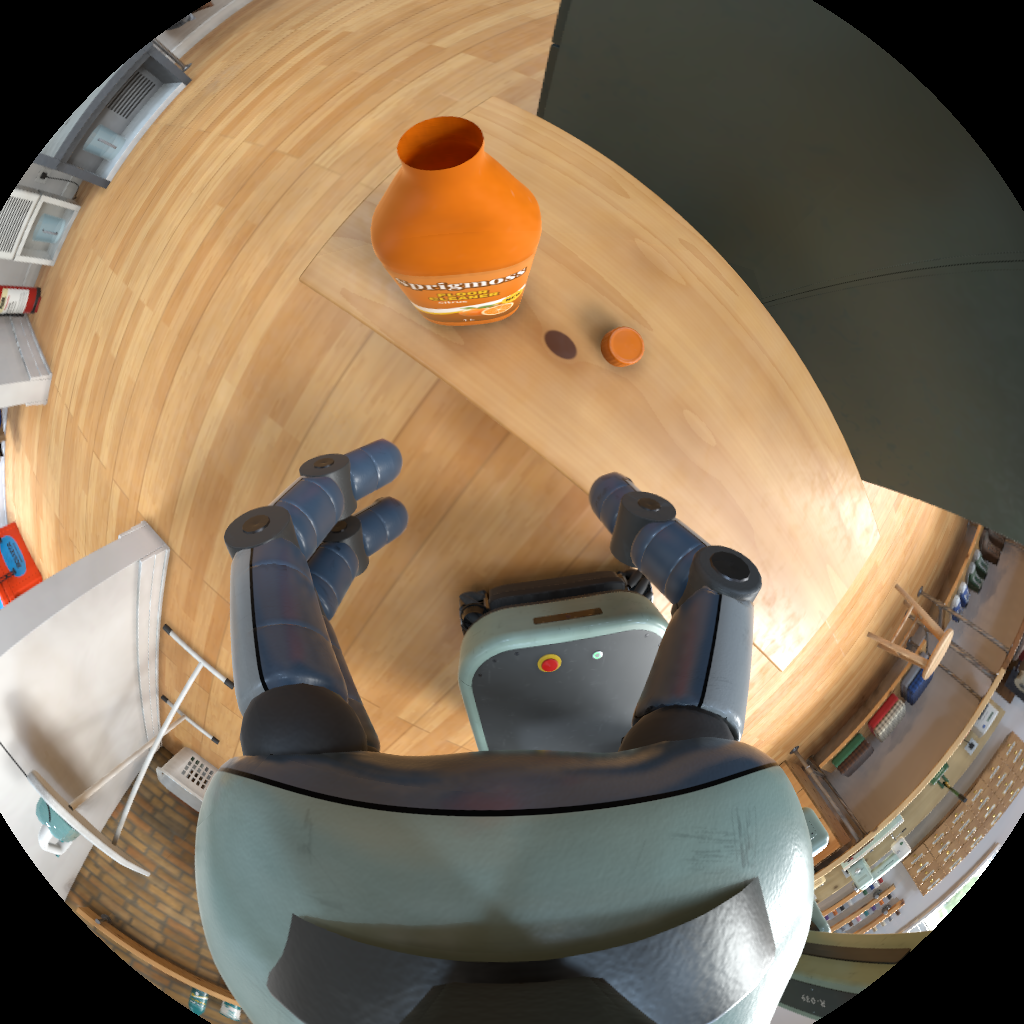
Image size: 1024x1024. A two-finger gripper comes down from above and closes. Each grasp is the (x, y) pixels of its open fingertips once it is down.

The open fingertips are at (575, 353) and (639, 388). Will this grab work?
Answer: No

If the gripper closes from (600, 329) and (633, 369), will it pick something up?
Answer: Yes

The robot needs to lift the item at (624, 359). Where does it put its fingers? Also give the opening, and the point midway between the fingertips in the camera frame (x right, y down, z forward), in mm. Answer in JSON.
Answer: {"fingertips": [[606, 322], [630, 374]], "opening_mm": 59, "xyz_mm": [107, -165, 323]}

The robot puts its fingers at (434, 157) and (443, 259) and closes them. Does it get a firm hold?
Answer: Yes

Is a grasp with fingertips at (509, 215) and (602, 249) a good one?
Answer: No

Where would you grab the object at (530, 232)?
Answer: [[448, 158], [551, 189]]

